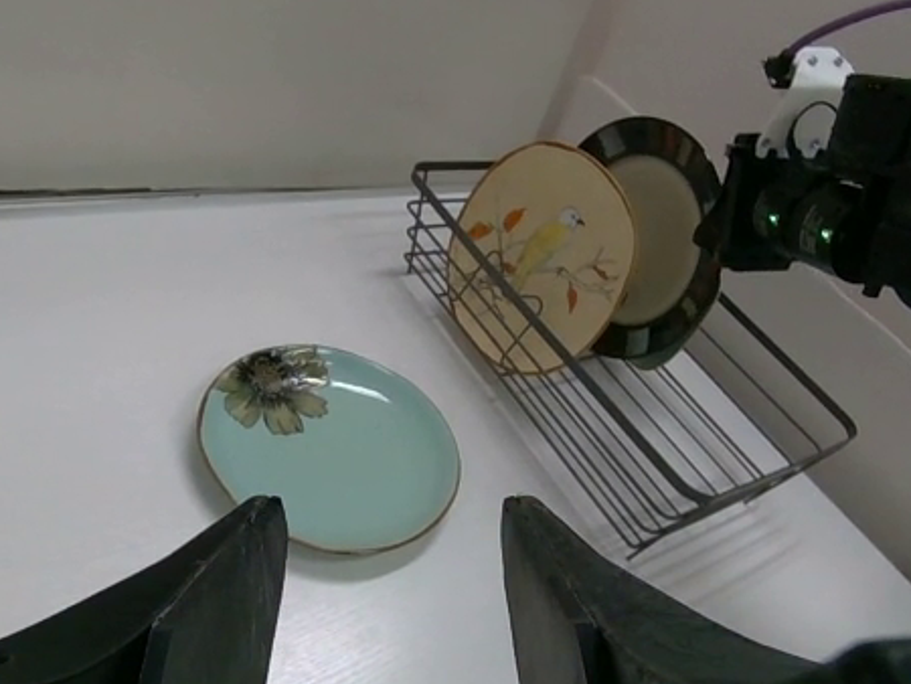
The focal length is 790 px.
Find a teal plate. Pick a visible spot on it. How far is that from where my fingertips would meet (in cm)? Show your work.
Where the fingertips would meet: at (389, 509), depth ≈ 14.9 cm
Teal plate: at (308, 425), depth ≈ 60.3 cm
Forward = object depth - fingertip depth = 60.3 - 14.9 = 45.4 cm
Right of the fingertips ≈ -7.9 cm
Down from the fingertips ≈ -1.4 cm
Distance = √(forward² + right² + down²) = √(45.4² + (-7.9)² + (-1.4)²) = 46.1 cm
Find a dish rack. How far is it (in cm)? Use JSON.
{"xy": [654, 460], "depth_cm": 56.7}
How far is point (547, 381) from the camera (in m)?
0.753
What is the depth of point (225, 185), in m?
0.803
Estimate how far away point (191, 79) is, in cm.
70.0
